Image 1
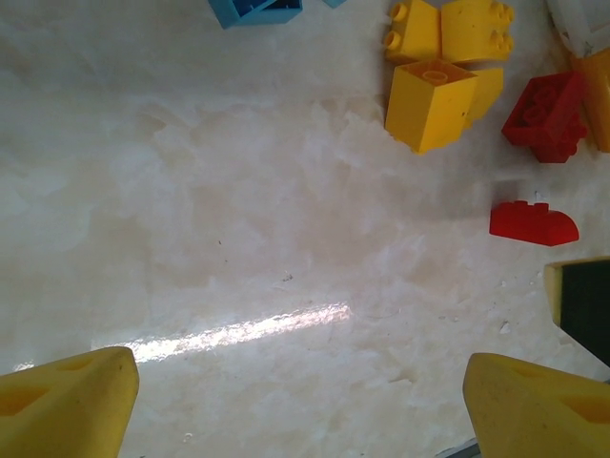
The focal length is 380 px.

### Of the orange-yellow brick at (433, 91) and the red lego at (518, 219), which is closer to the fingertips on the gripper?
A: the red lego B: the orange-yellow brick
B: the orange-yellow brick

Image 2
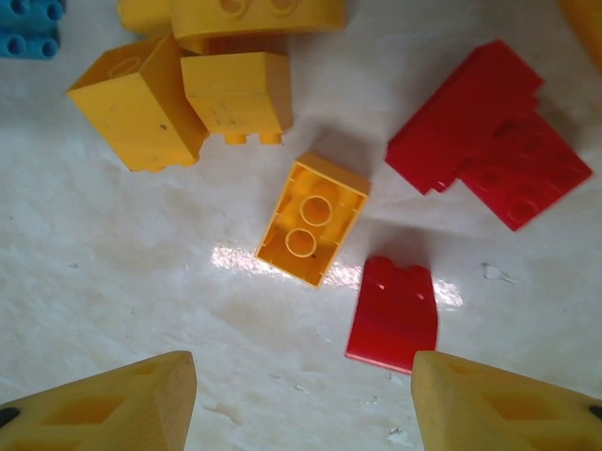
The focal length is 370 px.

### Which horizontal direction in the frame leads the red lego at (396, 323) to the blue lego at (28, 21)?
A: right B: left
B: left

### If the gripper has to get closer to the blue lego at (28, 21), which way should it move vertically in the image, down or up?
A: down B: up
B: up

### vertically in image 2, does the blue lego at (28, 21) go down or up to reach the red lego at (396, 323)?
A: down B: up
A: down

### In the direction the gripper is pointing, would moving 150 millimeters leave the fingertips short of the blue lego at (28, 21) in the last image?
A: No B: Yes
A: No

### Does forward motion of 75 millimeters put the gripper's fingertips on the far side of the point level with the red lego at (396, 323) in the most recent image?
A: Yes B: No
A: Yes

